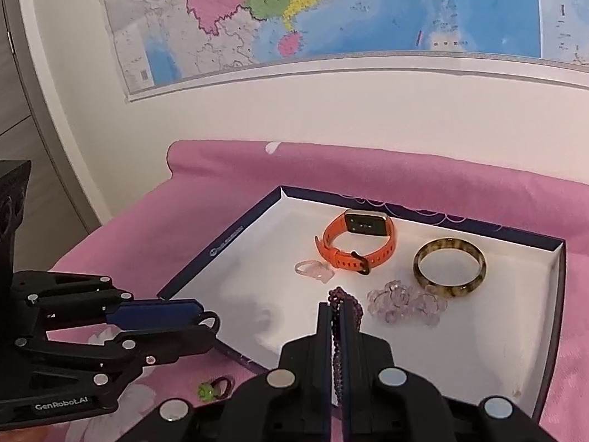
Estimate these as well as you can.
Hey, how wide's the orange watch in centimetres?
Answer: 6.7 centimeters.
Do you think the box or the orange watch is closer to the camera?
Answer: The box.
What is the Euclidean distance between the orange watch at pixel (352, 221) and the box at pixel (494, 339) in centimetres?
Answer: 16.9 centimeters.
